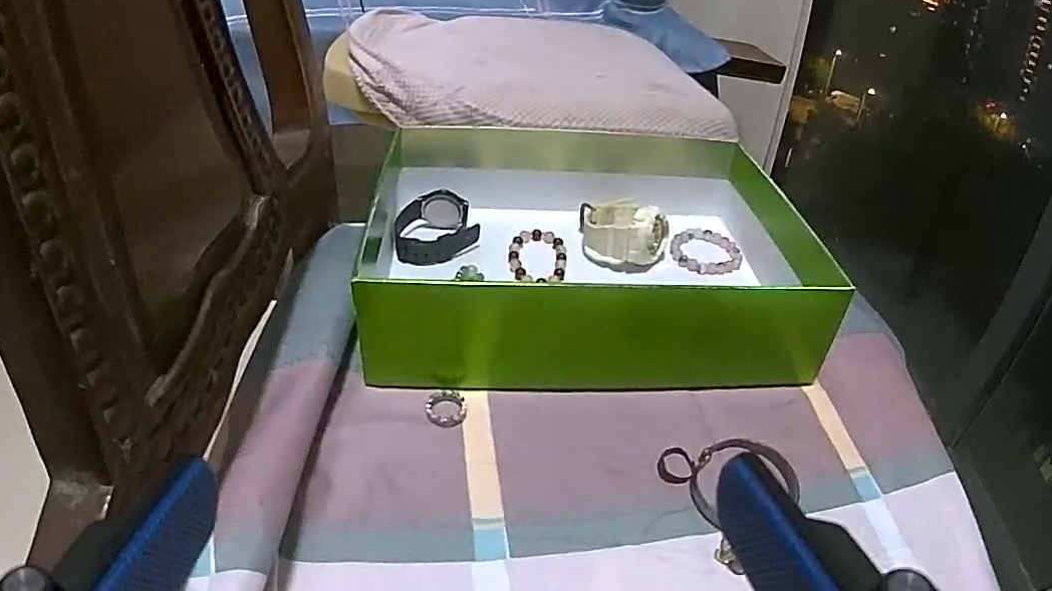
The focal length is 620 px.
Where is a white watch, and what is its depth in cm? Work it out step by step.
Pixel: (622, 234)
Edges: (582, 236), (666, 236)
Apparent size = 666 - 582 = 84 px
Physical size ≈ 6.2 cm
Depth = focal length * physical size / apparent size = 620 * 6.2 / 84 = 45.8 cm
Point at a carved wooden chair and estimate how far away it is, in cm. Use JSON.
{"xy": [63, 66], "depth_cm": 15.1}
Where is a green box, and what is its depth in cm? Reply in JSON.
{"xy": [595, 337], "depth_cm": 31.4}
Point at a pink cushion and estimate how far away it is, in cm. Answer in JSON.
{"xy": [525, 76], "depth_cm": 55.0}
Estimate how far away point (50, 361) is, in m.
0.147
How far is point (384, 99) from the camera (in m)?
0.530
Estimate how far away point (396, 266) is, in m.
0.432
